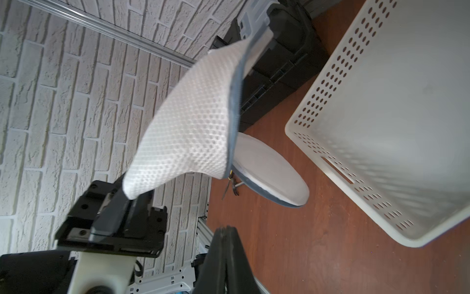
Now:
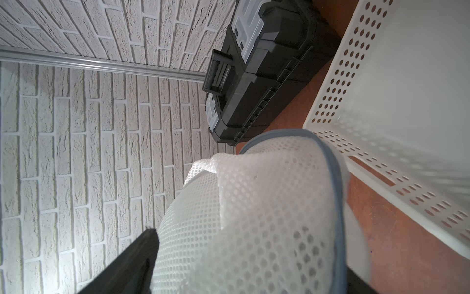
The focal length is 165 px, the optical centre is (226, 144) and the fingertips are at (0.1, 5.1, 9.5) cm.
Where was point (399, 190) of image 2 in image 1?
[356, 188]
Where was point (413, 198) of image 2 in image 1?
[365, 195]
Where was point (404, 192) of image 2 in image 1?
[359, 190]
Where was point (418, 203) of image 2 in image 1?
[368, 199]
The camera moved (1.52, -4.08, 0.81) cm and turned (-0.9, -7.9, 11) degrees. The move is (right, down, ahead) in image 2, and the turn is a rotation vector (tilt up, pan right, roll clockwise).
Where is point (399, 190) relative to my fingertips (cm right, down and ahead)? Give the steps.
In image 1: (356, 188)
Lens distortion: small
Corrected for the turn = (356, 188) rotated by (0.9, 7.9, -11) degrees = (404, 160)
Shift in y = 160 − 190 = -30 px
Pixels from centre = 160 − 144 = 16 px
Depth = (focal length × move down − pixels from centre × move ahead) / shift = (165 × (-4.08) − 16 × 0.81) / (-30) = (-673.2 − 12.96) / (-30) = -686.16 / (-30) = 22.9 cm
Right of the camera ≈ 24.1 cm
Down from the camera ≈ 6.1 cm
Offset = (right, down, depth) − fingertips = (24.1, 6.1, 22.9) − (0.1, 5.1, 9.5) = (24.0, 1.0, 13.4) cm
Between the fingers? no
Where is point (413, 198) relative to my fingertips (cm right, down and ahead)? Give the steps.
In image 1: (365, 195)
Lens distortion: small
Corrected for the turn = (365, 195) rotated by (0.9, 7.9, -11) degrees = (417, 166)
Shift in y = 166 − 198 = -32 px
Pixels from centre = 166 − 144 = 22 px
Depth = (focal length × move down − pixels from centre × move ahead) / shift = (165 × (-4.08) − 22 × 0.81) / (-32) = (-673.2 − 17.82) / (-32) = -691.02 / (-32) = 21.6 cm
Right of the camera ≈ 24.5 cm
Down from the camera ≈ 6.7 cm
Offset = (right, down, depth) − fingertips = (24.5, 6.7, 21.6) − (0.1, 5.1, 9.5) = (24.4, 1.6, 12.1) cm
Between the fingers? no
